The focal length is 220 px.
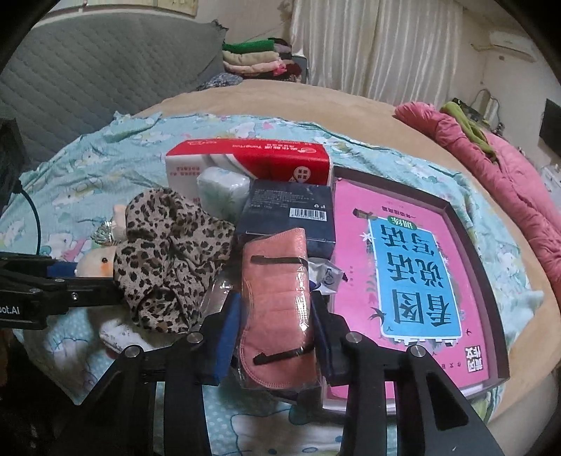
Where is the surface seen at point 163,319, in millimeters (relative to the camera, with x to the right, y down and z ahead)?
(-69, 48, 112)

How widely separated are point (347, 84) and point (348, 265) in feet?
9.218

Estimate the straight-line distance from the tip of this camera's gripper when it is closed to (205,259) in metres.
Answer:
0.058

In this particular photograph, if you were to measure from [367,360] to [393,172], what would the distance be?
0.448 m

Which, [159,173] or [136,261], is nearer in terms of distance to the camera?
[136,261]

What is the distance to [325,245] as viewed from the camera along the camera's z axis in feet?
0.506

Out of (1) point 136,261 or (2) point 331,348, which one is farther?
(1) point 136,261

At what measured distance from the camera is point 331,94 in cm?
109.8

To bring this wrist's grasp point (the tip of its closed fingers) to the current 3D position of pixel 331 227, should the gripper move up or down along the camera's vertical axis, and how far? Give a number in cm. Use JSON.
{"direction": "up", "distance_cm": 4.7}

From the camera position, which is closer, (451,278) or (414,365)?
(414,365)

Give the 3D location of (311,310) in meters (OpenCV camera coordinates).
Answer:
(0.017, 0.035, 0.104)

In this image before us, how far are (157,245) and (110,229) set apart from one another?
64 millimetres

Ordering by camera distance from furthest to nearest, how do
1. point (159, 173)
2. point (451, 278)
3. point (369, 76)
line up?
point (369, 76), point (159, 173), point (451, 278)

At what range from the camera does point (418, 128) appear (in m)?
0.795

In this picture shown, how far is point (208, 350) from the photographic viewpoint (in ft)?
0.235

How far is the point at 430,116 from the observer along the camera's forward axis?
0.703m

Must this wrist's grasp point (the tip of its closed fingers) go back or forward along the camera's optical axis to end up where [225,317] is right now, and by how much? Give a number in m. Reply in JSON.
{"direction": "back", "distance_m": 0.037}

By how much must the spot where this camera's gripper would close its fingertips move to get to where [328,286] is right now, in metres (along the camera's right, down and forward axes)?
(0.035, -0.004, 0.017)

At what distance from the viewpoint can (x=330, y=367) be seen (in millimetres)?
67

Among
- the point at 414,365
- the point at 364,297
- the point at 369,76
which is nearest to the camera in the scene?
the point at 414,365

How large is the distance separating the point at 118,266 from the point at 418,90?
332.2cm

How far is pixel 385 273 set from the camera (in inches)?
8.19

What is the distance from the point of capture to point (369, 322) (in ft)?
0.555

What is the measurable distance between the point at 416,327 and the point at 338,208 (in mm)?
173

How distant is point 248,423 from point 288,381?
70 millimetres

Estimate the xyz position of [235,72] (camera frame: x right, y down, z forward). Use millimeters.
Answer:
(-352, -1415, 1404)

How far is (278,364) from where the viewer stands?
9.3 cm
